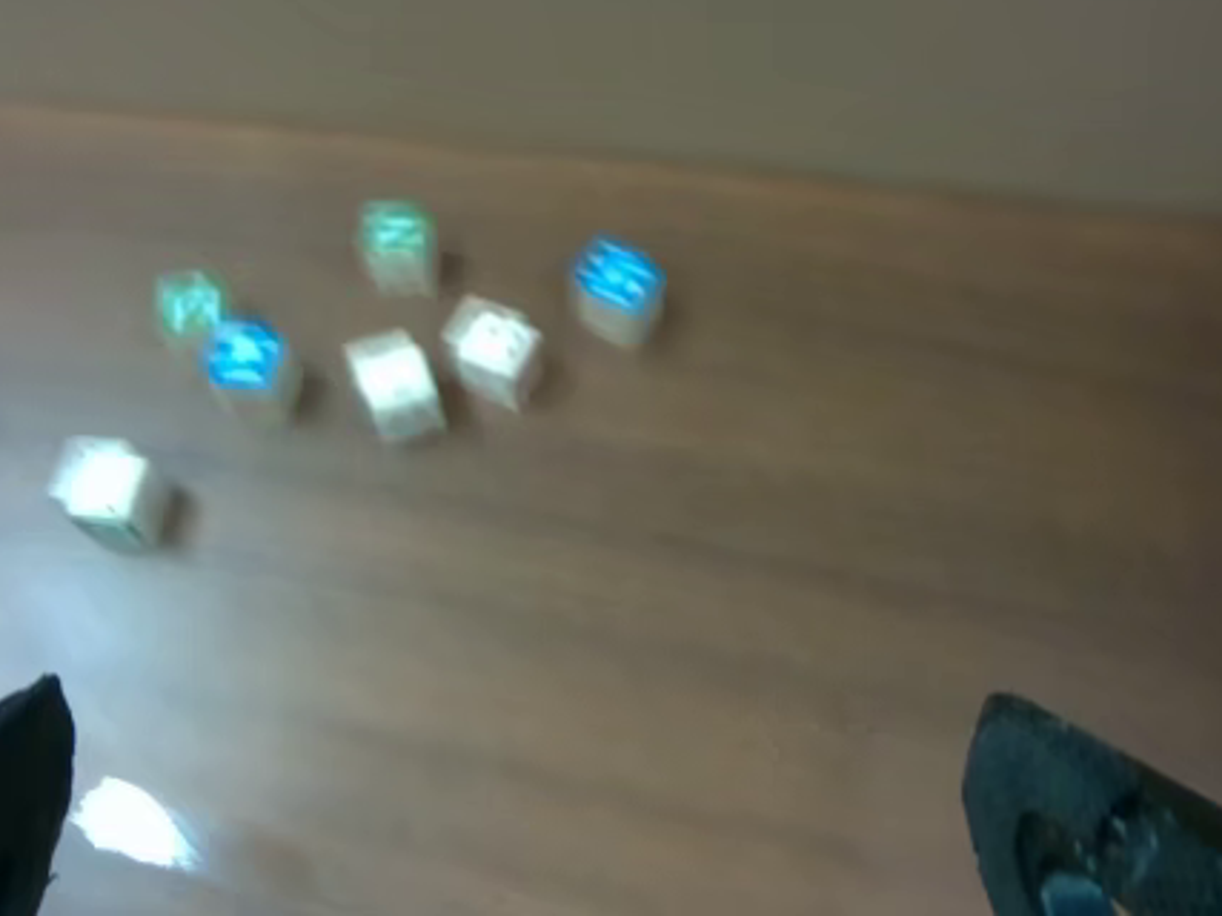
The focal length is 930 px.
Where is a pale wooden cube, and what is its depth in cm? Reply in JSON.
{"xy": [493, 342], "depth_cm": 41.9}
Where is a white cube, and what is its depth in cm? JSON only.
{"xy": [393, 373], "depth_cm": 41.2}
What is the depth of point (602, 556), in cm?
39.4
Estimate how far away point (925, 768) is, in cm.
34.3
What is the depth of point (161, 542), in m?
0.411
